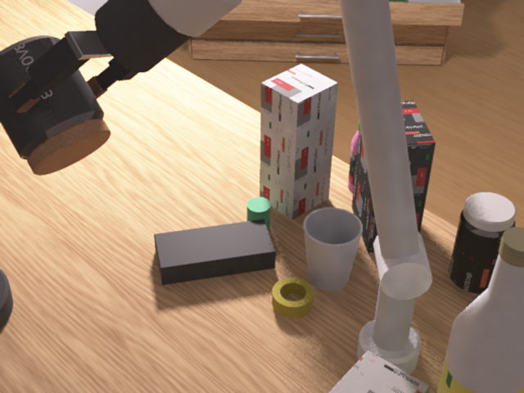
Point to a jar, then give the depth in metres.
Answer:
[53,117], 0.699 metres

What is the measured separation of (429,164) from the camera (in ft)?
3.35

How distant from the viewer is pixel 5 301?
0.98 m

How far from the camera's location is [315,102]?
105.9 centimetres

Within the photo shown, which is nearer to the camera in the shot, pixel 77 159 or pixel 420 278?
pixel 77 159

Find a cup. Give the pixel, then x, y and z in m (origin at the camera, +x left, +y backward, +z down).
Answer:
[331, 258], at (-0.083, -1.000, 0.074)

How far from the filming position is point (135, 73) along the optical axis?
76.1 cm

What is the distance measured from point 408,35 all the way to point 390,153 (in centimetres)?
216.1

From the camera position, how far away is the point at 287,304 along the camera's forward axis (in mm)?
999

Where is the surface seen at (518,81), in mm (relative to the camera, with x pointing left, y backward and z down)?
(-868, -2829, -389)

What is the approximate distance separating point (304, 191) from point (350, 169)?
0.285 ft

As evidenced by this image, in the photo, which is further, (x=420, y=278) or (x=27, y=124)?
(x=420, y=278)

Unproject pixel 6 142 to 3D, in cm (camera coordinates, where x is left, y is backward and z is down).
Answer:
(39.3, -128.8, -8.3)

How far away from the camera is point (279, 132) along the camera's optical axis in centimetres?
108.6

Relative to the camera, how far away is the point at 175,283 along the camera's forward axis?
105.2cm

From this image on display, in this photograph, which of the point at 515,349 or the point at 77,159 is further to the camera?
the point at 77,159

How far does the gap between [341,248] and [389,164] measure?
24.4 centimetres

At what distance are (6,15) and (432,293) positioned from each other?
103.3cm

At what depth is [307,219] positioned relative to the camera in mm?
1022
